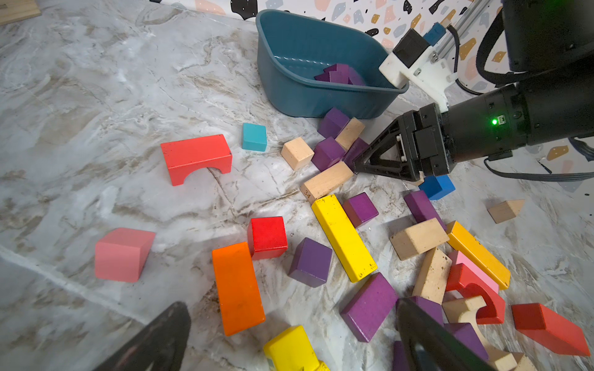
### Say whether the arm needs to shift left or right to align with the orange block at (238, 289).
left

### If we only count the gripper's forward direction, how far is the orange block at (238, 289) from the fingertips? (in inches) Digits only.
1.8

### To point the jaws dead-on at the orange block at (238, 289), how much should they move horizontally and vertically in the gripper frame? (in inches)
1.6 left / 1.8 down

